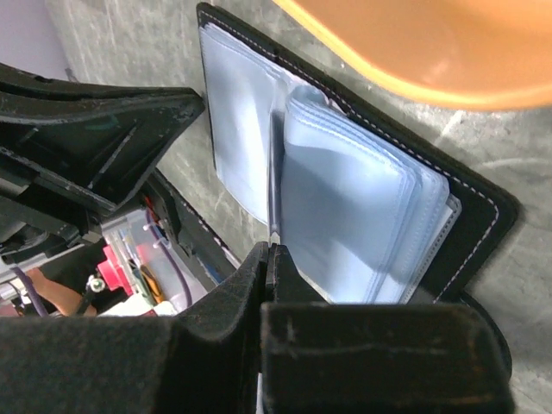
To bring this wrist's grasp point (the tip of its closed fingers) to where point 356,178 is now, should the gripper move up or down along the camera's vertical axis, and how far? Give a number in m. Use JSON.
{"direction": "up", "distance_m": 0.028}

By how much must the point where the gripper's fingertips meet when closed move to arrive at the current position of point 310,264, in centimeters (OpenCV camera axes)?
(1.7, 0.9, 2.8)

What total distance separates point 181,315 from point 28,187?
0.165 m

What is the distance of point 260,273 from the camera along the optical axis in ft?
0.357

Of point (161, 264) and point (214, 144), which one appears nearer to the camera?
point (214, 144)

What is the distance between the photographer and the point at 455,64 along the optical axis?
2.23 inches

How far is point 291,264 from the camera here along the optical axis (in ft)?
0.383

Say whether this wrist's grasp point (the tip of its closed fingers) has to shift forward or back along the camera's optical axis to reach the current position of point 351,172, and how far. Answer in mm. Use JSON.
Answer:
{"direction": "back", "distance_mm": 19}

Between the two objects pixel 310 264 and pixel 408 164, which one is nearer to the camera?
pixel 408 164

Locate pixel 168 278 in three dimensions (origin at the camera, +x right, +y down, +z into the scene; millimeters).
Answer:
(-186, 124, 656)

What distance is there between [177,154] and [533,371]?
280mm

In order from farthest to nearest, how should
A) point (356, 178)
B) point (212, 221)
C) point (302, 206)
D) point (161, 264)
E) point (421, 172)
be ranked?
point (161, 264) > point (212, 221) > point (302, 206) > point (356, 178) > point (421, 172)

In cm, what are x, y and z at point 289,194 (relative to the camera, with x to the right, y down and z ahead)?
(0.6, -0.6, 16.8)

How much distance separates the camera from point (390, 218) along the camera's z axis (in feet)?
0.403

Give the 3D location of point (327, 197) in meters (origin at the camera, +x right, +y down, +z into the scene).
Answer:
(0.020, -0.004, 0.147)

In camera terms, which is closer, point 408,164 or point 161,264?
point 408,164

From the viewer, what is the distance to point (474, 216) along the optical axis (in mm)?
101

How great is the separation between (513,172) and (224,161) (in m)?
0.163

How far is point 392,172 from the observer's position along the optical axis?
115mm

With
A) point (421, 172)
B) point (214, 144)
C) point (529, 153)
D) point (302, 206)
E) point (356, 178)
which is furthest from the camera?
point (214, 144)

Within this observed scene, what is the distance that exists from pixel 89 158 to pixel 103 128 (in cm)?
2.0

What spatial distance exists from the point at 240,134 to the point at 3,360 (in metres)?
0.171

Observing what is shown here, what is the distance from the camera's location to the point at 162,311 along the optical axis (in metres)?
0.770

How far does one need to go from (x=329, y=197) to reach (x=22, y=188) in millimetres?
146

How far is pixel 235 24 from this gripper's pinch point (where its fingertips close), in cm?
9.8

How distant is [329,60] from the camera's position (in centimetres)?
12.8

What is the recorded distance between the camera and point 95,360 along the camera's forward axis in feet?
0.103
